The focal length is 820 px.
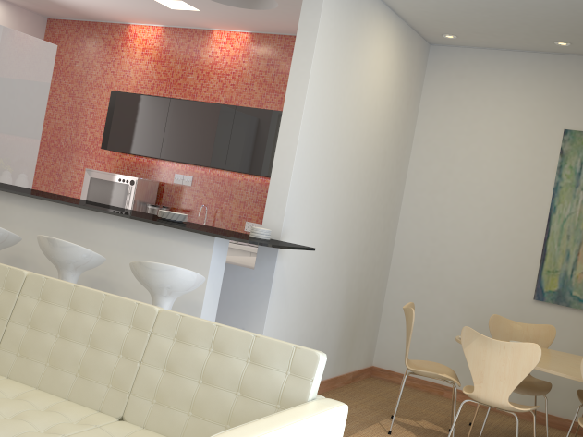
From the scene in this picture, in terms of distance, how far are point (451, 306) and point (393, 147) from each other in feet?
5.09

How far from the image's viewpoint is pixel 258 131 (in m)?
8.13

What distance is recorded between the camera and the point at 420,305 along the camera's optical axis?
25.3ft

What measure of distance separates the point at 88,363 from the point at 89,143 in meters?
6.24

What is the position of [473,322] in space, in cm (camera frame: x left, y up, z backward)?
(-163, -93, -750)

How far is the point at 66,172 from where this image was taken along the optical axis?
9.58 meters

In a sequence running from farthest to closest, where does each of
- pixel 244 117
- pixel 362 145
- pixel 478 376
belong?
1. pixel 244 117
2. pixel 362 145
3. pixel 478 376

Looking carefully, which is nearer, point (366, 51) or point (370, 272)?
point (366, 51)

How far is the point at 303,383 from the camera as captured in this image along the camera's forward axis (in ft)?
10.6

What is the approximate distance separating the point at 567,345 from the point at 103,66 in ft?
19.1

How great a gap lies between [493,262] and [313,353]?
454 cm

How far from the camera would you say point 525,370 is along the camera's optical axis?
17.0 ft

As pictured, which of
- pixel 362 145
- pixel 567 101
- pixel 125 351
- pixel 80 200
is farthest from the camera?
pixel 567 101

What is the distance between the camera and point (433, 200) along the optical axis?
7.71 m

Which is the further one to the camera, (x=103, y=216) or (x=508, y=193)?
(x=508, y=193)

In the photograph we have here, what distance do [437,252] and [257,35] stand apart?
9.74 feet

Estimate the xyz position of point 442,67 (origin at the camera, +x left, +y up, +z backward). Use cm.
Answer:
(-141, 142, -775)

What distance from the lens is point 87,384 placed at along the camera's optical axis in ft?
11.7

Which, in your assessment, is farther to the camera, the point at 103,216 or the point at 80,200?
the point at 80,200

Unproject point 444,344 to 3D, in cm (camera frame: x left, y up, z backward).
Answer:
(-139, -114, -760)

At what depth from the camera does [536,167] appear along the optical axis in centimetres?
734

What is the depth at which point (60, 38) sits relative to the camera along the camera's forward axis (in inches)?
384

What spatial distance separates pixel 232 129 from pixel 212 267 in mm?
3368
